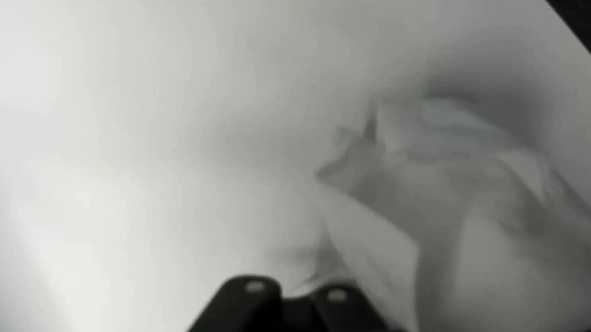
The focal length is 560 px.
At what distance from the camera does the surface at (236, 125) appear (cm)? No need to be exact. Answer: 16 centimeters
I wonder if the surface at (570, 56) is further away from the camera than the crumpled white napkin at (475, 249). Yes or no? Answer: yes
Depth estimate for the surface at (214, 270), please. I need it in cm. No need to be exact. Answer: 17 centimeters
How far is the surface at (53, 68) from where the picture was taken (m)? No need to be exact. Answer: 0.16 meters
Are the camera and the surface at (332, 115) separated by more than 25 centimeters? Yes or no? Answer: no
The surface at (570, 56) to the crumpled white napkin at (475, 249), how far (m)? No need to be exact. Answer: 0.08 meters
